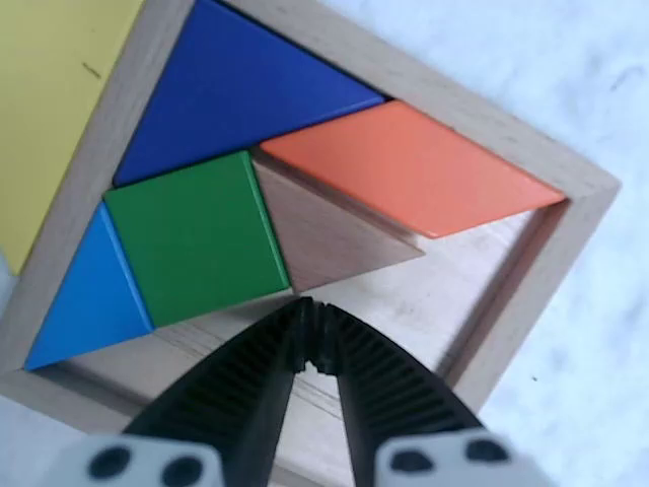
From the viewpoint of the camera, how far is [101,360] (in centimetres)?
12.4

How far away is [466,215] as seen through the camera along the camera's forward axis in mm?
114

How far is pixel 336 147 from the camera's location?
0.110m

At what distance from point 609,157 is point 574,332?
49 millimetres

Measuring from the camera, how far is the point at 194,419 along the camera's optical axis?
0.272 ft

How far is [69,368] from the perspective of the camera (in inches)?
4.86

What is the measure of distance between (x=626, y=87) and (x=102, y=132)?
0.437ft

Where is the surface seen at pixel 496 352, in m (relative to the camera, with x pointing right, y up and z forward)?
(0.043, -0.029, 0.122)

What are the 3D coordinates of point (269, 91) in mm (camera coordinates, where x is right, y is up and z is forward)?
(-15, 36, 107)

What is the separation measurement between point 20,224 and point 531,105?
0.132 m

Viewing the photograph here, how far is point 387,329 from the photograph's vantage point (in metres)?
0.126

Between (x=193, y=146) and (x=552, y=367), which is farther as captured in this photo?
(x=552, y=367)

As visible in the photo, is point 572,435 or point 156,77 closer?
point 156,77

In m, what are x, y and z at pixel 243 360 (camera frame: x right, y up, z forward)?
(-0.020, -0.025, 0.099)

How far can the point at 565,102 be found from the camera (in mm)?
121

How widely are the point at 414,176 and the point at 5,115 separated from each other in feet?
0.321

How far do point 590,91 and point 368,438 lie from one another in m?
0.104

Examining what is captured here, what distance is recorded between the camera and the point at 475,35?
117 millimetres

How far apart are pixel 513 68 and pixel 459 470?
3.83 inches

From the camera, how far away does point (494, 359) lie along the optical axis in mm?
122
